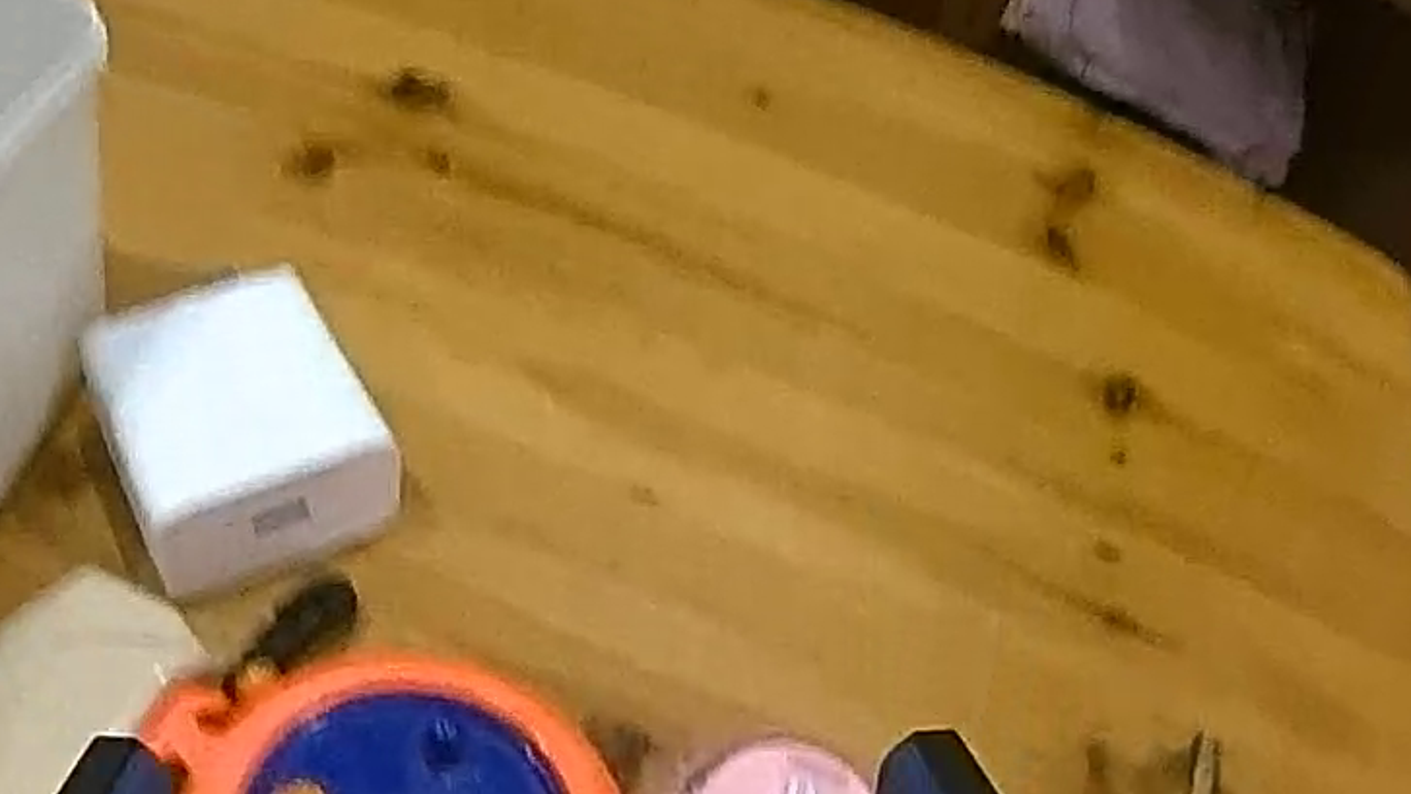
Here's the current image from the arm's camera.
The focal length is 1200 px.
| the white charger block at (247,437) depth value (millimetres) | 233 |
| the white charger block at (247,437) aperture needed (millimetres) | 53 |
